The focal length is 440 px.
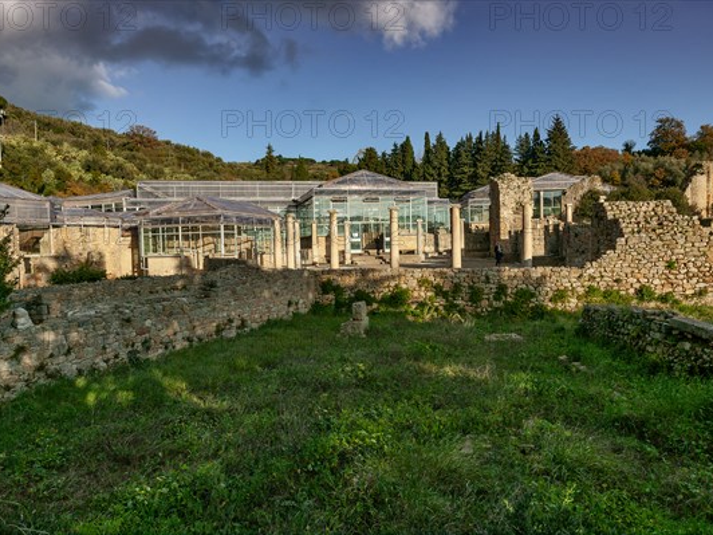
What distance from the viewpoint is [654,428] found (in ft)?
17.1

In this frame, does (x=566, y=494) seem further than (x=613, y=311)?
No

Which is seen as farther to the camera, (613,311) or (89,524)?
(613,311)

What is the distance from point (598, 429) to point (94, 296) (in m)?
13.5

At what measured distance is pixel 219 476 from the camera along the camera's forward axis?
4.22 m

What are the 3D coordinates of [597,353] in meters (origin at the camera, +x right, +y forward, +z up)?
(4.61, 8.58, -1.65)

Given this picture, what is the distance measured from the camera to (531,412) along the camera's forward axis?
231 inches

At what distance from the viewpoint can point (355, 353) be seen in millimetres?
9133

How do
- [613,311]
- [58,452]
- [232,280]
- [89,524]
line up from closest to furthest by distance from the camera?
[89,524]
[58,452]
[613,311]
[232,280]

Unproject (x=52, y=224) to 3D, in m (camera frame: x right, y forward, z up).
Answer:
(-16.54, 24.06, 2.34)

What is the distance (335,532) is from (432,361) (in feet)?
17.3

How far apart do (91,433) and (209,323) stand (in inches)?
239

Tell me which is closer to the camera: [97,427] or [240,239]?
[97,427]

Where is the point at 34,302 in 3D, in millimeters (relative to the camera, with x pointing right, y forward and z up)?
(-7399, 10133, -799)

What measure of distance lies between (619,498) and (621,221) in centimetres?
1329

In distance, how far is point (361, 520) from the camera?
3.66m

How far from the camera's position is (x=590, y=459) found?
4413 mm

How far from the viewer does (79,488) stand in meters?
4.23

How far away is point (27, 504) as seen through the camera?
3908 millimetres

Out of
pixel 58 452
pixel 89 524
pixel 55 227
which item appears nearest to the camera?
pixel 89 524

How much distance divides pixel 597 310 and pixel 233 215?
20.1m

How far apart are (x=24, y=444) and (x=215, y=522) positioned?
10.3ft

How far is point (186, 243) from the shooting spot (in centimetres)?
2670
